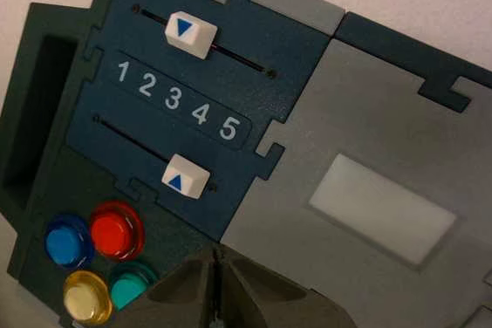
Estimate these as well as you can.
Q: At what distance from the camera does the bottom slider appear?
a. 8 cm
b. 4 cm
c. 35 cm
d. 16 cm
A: d. 16 cm
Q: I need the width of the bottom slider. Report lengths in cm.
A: 2 cm
